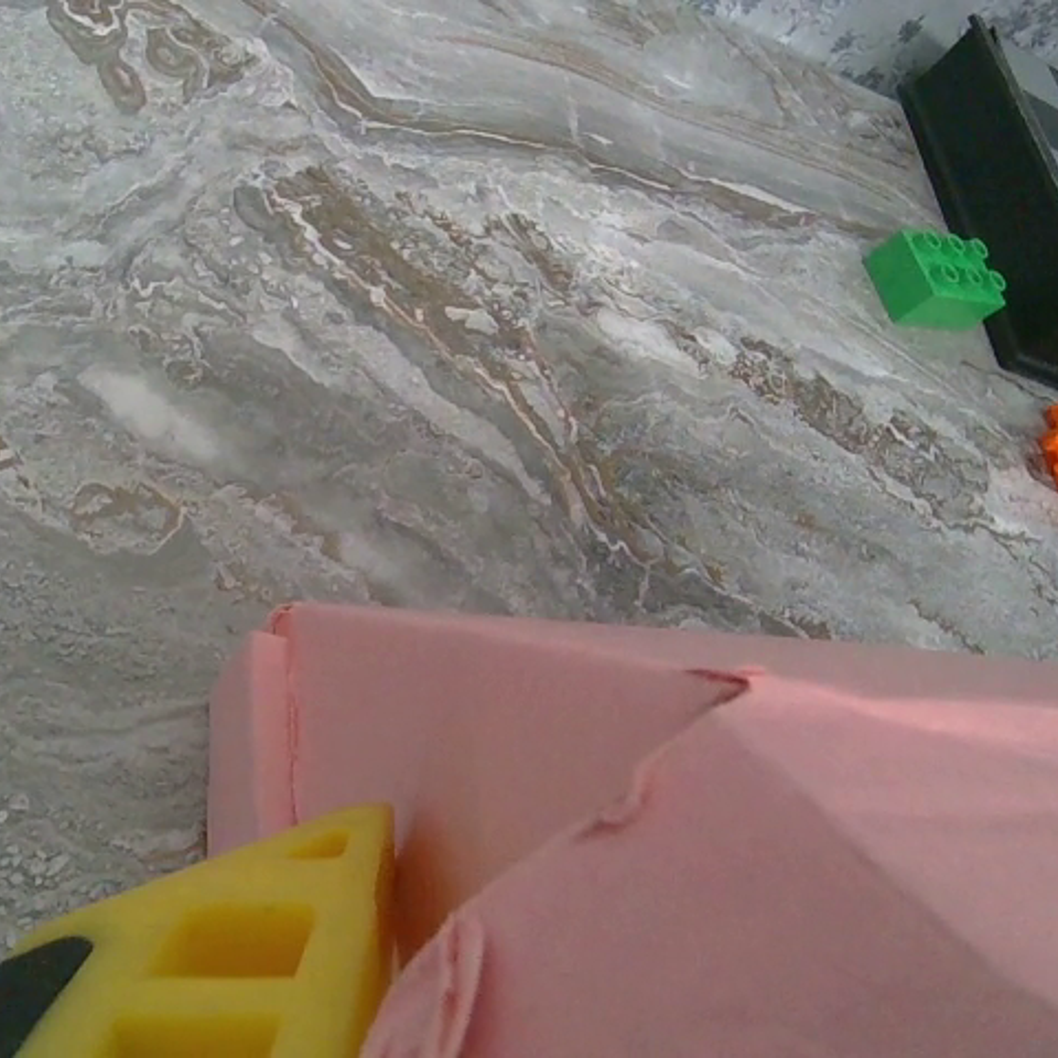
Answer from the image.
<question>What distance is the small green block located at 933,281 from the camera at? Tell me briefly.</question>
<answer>Around 0.330 m.</answer>
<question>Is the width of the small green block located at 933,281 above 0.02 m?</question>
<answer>yes</answer>
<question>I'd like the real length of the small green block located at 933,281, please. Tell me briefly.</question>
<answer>0.052 m.</answer>
